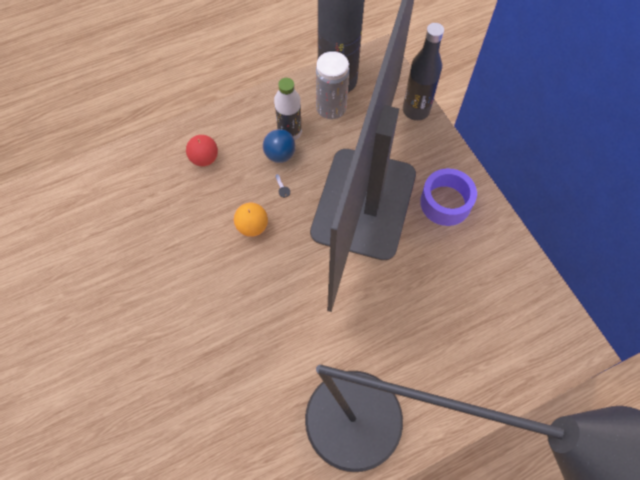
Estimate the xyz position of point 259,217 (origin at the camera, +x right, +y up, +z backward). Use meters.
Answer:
(-0.112, 0.042, -1.116)

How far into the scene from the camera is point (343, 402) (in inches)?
34.91

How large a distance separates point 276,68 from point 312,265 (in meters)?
1.373

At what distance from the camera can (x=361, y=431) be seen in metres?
0.992

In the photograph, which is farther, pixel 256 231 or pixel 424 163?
pixel 424 163

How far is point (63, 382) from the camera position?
1.042 metres

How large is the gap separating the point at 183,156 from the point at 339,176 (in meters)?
0.322

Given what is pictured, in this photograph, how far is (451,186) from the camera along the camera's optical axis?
1.202m

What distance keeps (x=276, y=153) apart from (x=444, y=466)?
1062 millimetres

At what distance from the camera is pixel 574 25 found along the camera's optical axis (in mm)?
1275

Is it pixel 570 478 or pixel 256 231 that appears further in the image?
pixel 256 231

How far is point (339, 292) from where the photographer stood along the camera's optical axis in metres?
1.112

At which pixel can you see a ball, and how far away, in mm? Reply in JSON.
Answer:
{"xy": [279, 146], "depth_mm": 1173}

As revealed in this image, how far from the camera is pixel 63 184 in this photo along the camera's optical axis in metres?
1.206

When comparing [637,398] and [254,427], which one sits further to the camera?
[637,398]

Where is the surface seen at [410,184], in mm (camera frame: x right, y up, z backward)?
(179, 110, -1197)

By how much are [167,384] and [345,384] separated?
306 millimetres

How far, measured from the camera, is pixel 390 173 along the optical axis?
3.961ft
